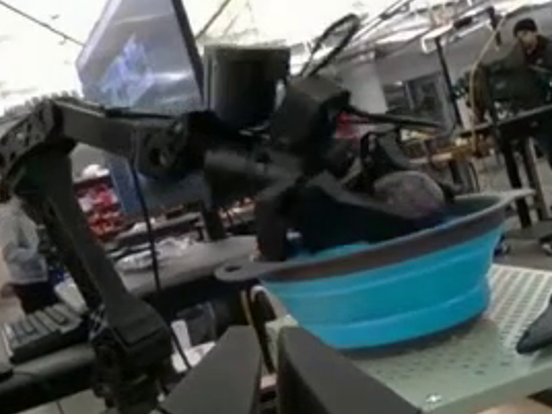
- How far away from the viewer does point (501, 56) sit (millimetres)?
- 4390 millimetres.
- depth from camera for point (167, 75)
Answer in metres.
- 1.137 metres.
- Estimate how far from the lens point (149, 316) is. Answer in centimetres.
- 74.8 centimetres.
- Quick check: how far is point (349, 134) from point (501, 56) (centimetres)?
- 413.6 centimetres.
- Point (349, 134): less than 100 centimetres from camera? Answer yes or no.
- Yes.
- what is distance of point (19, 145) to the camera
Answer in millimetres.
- 740 millimetres.
